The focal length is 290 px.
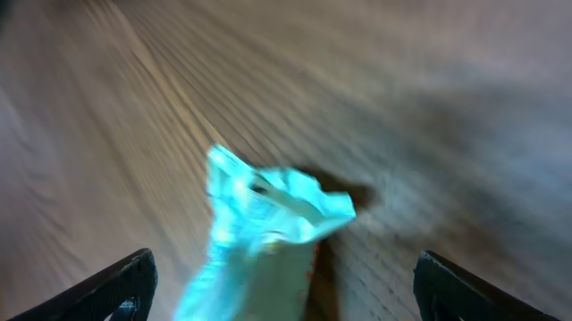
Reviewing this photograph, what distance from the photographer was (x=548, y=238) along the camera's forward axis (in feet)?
0.34

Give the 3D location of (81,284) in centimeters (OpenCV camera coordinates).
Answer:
(-4.8, 3.0, 6.9)

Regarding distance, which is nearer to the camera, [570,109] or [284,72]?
[570,109]

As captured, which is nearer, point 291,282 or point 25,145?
point 291,282

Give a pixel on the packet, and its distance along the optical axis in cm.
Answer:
[259, 236], 12.0 cm

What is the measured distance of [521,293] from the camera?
10.5cm

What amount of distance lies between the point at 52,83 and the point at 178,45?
0.16 metres

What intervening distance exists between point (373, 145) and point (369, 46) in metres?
0.05

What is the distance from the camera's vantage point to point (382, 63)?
13.1cm

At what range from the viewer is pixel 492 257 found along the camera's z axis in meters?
0.11

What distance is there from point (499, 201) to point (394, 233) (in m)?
0.04

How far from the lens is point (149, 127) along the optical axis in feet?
0.65

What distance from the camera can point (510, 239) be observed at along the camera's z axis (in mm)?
107

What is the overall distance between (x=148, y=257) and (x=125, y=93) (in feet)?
0.54

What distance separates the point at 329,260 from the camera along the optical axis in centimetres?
13.8

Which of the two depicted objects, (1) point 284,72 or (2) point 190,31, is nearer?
(1) point 284,72

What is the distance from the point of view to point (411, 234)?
12.3 cm

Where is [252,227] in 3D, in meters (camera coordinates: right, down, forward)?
(-0.013, 0.029, 0.122)
